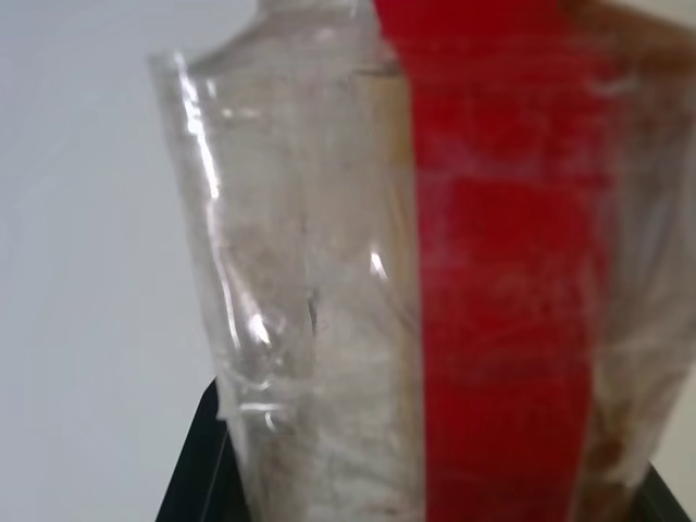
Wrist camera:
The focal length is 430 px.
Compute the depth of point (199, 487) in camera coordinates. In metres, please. 0.061 metres
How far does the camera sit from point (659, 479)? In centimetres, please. 7.0 centimetres
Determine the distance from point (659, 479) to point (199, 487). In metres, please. 0.074 metres
